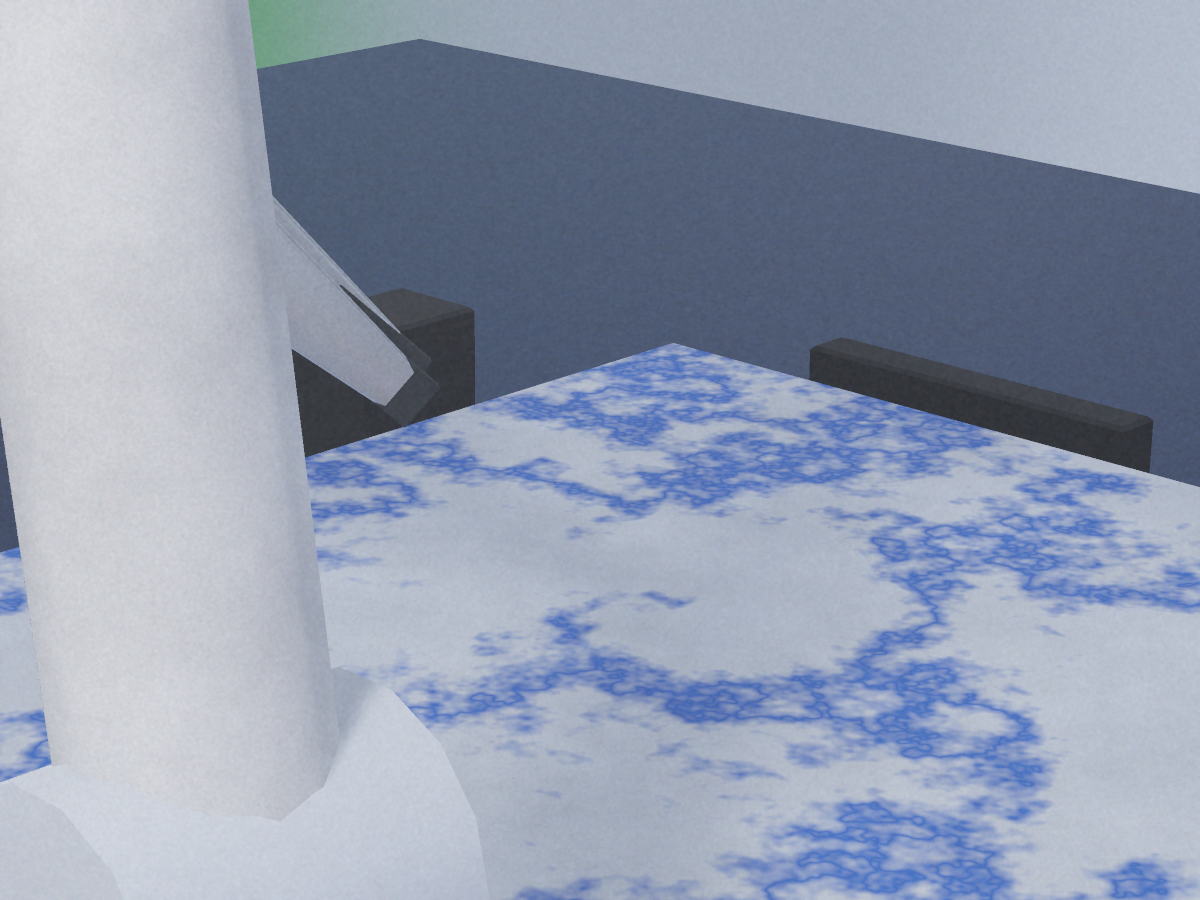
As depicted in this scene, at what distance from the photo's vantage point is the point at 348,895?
638 mm

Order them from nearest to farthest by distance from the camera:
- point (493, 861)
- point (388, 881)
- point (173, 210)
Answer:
point (173, 210) → point (388, 881) → point (493, 861)

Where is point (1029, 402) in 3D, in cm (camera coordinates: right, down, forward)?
(39.7, -4.4, 268.0)

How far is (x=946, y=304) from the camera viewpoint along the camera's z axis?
183.70 inches

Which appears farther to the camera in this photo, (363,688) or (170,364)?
(363,688)

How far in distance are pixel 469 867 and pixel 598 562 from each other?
583mm

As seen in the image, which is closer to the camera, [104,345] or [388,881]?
[104,345]

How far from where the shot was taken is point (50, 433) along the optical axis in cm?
61.1

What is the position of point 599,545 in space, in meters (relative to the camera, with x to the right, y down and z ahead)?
(0.000, 0.042, 1.261)

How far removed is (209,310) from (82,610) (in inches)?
2.79

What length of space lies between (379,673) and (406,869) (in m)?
0.480

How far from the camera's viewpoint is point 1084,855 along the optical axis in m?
0.986

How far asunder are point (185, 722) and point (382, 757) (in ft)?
0.178

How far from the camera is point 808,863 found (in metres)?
0.979

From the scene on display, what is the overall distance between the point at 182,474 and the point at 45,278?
5.0 cm

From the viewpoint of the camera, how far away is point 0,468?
387.8cm

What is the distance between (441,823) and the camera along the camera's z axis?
65.7 centimetres

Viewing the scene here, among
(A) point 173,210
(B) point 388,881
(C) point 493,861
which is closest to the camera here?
(A) point 173,210

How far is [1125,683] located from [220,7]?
620 mm

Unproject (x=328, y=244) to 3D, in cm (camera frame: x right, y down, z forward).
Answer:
(-46.7, -35.4, 498.4)

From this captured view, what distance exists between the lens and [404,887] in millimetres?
649

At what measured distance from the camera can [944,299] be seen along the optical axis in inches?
184.78
